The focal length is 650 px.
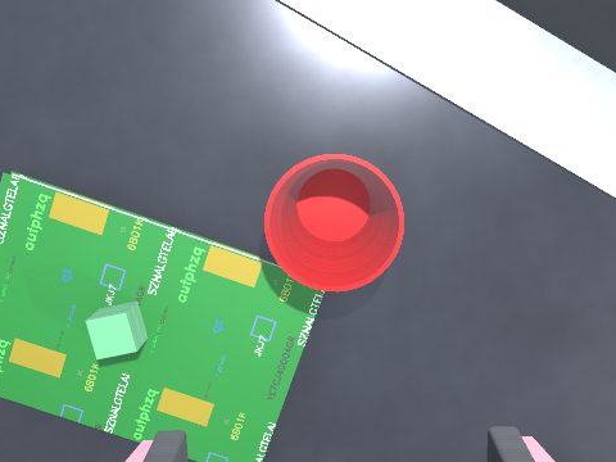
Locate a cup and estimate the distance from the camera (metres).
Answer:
(334,222), 0.473 metres

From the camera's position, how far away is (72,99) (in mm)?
468

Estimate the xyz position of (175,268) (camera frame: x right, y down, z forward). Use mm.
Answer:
(-96, 27, 474)

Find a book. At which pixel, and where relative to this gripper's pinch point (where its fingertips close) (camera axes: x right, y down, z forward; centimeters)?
(188,306), offset (-9.3, 1.2, 35.9)

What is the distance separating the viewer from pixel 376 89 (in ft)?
1.506

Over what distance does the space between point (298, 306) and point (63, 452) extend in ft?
0.738

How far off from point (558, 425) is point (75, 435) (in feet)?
1.237

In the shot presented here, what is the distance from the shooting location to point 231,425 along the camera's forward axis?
495 mm

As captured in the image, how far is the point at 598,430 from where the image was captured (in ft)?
1.639

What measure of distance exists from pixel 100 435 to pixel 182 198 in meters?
0.201

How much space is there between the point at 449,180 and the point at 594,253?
12.1cm

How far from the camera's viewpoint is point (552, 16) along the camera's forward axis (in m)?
1.014

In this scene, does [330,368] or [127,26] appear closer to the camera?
[127,26]

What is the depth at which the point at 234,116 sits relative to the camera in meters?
0.466

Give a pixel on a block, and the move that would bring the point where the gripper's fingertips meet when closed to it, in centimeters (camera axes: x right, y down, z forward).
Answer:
(117, 330), offset (-13.7, 2.6, 33.3)

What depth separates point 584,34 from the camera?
1010mm

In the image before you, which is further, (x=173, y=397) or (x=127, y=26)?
(x=173, y=397)

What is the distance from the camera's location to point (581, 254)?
0.475m

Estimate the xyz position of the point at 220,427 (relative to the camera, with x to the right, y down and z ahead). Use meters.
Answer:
(-0.067, 0.149, 0.496)
